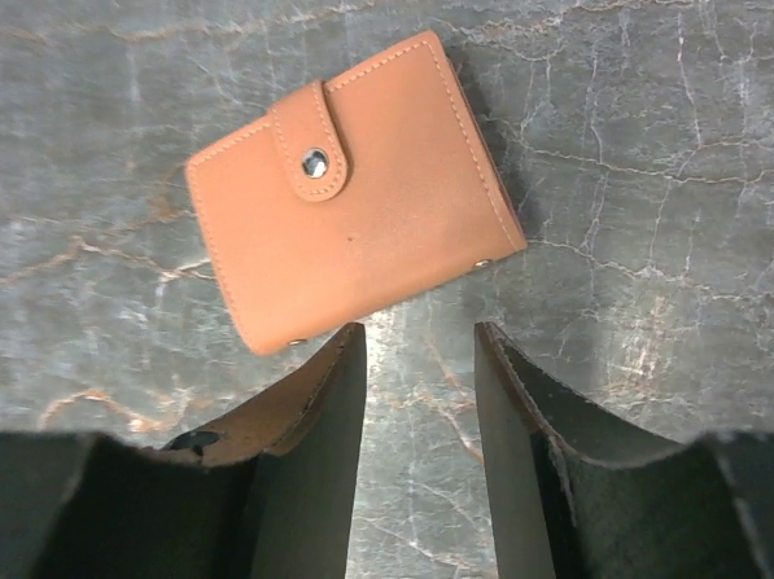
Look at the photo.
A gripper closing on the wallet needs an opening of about 10.3 centimetres.
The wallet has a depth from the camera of 18.4 centimetres.
